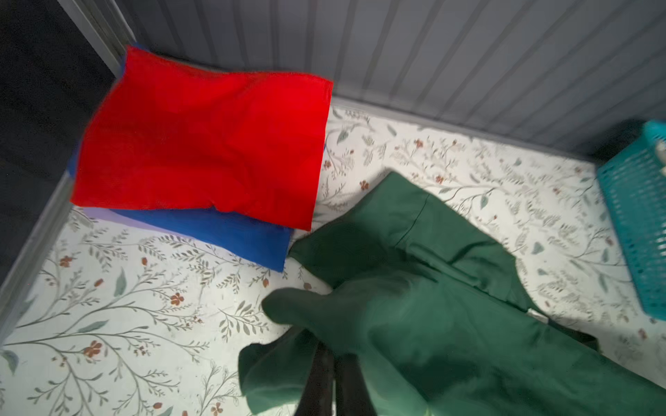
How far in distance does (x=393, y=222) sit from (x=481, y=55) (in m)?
0.29

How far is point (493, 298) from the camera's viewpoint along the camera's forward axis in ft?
1.13

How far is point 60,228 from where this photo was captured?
0.972 feet

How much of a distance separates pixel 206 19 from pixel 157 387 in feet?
1.58

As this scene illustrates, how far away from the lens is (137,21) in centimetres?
38.3

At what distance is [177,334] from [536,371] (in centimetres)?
47.2

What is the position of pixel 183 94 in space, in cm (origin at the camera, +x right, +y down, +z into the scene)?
(-19.7, -13.9, 30.6)

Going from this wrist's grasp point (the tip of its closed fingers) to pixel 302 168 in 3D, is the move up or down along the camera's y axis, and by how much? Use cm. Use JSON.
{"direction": "up", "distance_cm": 10.2}

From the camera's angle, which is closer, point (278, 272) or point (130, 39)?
point (278, 272)

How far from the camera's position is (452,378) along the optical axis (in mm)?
291

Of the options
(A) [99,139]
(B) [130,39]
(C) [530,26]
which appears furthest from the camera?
(B) [130,39]

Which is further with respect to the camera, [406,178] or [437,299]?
[406,178]

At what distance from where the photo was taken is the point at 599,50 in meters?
0.35

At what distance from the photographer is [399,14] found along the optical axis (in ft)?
1.10

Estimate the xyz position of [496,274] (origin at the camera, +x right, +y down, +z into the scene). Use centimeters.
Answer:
(25.4, 9.7, 36.3)

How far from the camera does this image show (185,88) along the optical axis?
307 mm

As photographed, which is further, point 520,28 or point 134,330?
point 520,28

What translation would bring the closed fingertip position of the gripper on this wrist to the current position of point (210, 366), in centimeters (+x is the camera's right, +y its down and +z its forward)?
(-14.5, 12.5, 18.2)

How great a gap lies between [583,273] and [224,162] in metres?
0.61

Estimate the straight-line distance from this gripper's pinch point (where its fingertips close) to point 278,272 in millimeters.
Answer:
245

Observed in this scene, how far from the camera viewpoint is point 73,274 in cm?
28.2

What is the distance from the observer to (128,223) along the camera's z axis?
0.30 m

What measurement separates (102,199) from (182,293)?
5.18 inches

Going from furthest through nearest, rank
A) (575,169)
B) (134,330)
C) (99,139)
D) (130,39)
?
1. (575,169)
2. (130,39)
3. (134,330)
4. (99,139)

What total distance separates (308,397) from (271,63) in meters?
0.48

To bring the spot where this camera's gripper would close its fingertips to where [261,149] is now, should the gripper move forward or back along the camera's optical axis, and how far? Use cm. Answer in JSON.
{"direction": "forward", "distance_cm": 20.6}

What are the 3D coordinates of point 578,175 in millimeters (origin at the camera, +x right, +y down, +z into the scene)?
(520, -65, 496)
